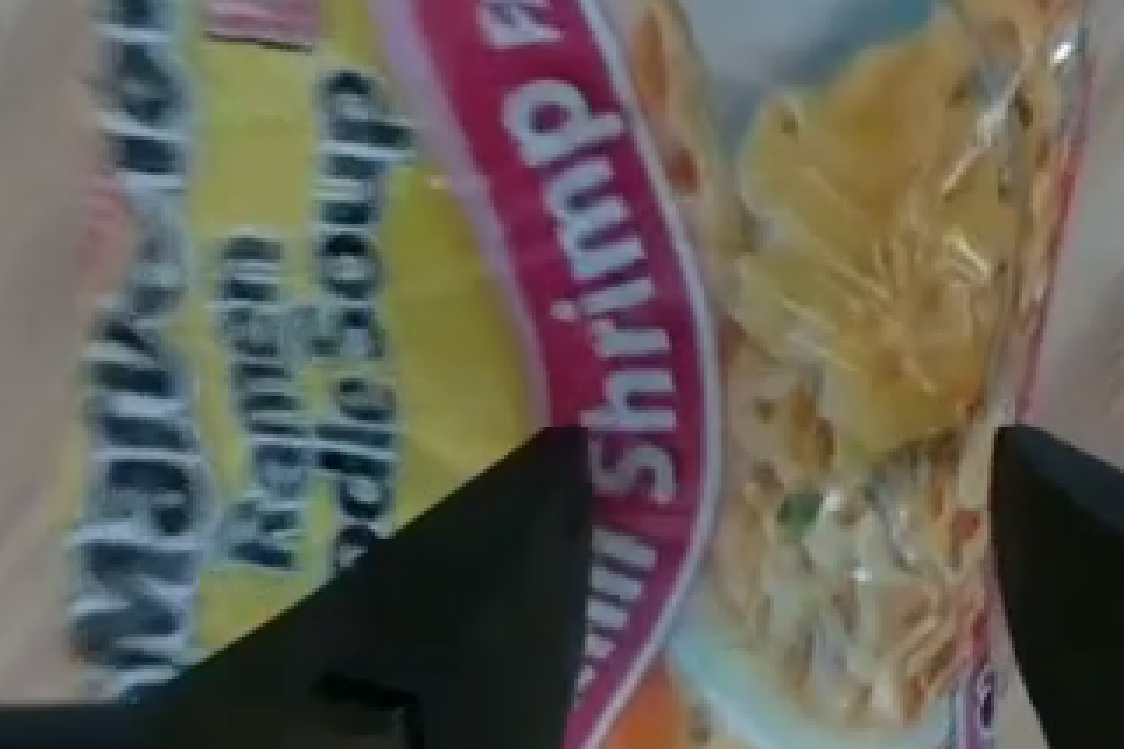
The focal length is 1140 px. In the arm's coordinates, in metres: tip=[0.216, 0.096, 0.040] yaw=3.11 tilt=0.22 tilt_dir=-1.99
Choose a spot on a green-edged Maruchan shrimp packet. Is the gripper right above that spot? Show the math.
Green-edged Maruchan shrimp packet: at (607, 243)
Spot straight below the gripper: (787, 474)
Error right in the picture: about -0.017 m
Error up in the picture: about 0.023 m
Picture right, in the arm's axes = (cos(yaw), sin(yaw)) = (cos(3.11), sin(3.11)) = (-1.000, 0.032)
Picture up, in the arm's axes = (-sin(yaw), cos(yaw)) = (-0.032, -1.000)
Move = error right * picture right + error up * picture up = -0.017 * (-1.000, 0.032) + 0.023 * (-0.032, -1.000) = (0.016, -0.024) m
New position = tip + move = (0.216, 0.096) + (0.016, -0.024) = (0.232, 0.072) m
Length of the move = sqrt(0.016^2 + (-0.024)^2) = 0.029 m
Lined up (within 0.02 m)? 0.029 >= 0.02, so no
